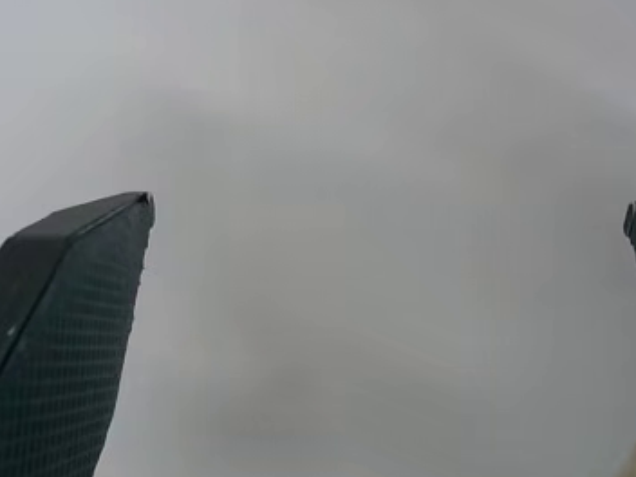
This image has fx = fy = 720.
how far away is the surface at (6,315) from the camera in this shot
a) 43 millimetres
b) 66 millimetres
b

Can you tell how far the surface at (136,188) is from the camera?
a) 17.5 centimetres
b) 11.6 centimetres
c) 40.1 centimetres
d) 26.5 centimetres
b

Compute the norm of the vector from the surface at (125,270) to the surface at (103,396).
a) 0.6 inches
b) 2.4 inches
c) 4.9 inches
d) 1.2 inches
a

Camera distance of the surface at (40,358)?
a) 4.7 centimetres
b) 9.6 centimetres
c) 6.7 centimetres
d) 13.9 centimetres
c

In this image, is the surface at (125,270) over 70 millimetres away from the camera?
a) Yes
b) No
a

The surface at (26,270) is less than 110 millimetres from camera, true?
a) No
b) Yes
b

